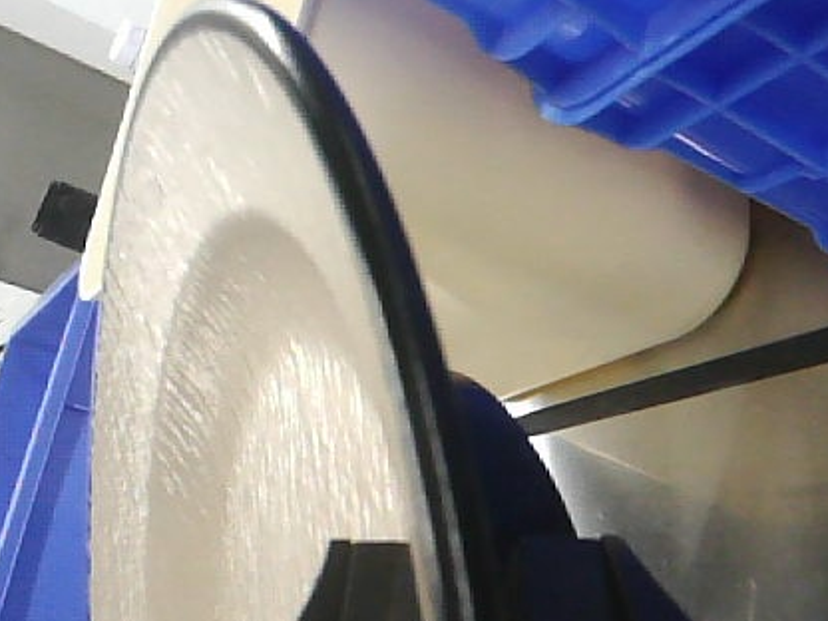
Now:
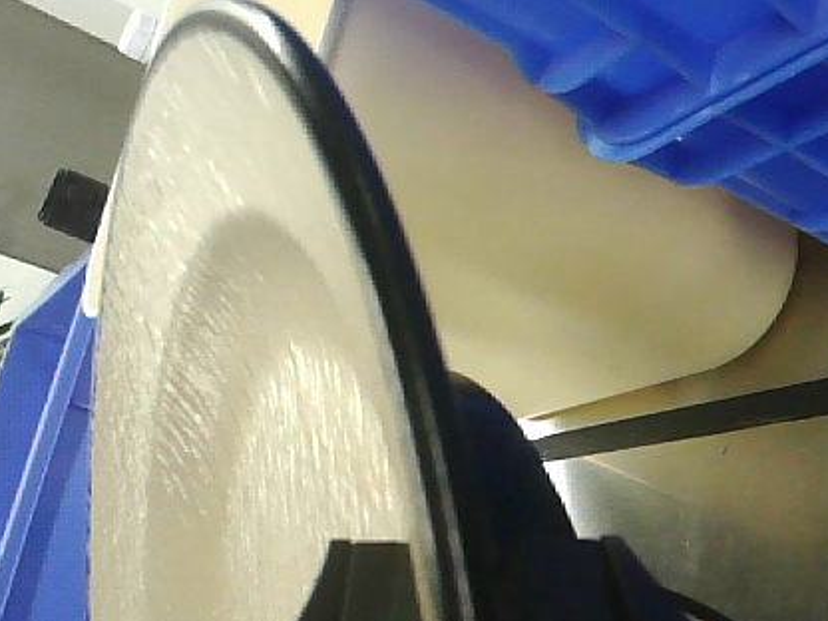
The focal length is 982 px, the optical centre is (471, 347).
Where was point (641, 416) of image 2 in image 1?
[614, 388]
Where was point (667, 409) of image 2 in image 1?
[638, 379]
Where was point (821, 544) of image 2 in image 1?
[776, 494]
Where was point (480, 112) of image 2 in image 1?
[445, 92]
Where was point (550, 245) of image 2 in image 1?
[516, 220]
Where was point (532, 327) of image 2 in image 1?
[503, 302]
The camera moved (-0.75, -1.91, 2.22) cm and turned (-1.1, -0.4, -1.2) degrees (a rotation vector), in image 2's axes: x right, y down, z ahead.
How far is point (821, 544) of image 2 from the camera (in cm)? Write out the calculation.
Match in image 1: (776, 494)
Lens distortion: small
With the camera's turn undone = (776, 494) rotated by (1.1, 0.4, 1.2) degrees = (780, 481)
Disparity in y = 481 − 544 = -63 px
Pixels from centre = 481 − 347 = 134 px
Depth = (focal length × move down − pixels from centre × move ahead) / disparity = (982 × (-1.91) − 134 × 2.22) / (-63) = (-1875.62 − 297.48) / (-63) = -2173.1 / (-63) = 34.5 cm
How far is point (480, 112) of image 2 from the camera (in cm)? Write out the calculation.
Match in image 1: (445, 92)
Lens distortion: small
With the camera's turn undone = (445, 92) rotated by (1.1, 0.4, 1.2) degrees = (457, 71)
Disparity in y = 71 − 112 = -41 px
Pixels from centre = 71 − 347 = -276 px
Depth = (focal length × move down − pixels from centre × move ahead) / disparity = (982 × (-1.91) − (-276) × 2.22) / (-41) = (-1875.62 − (-612.72)) / (-41) = -1262.9 / (-41) = 30.8 cm
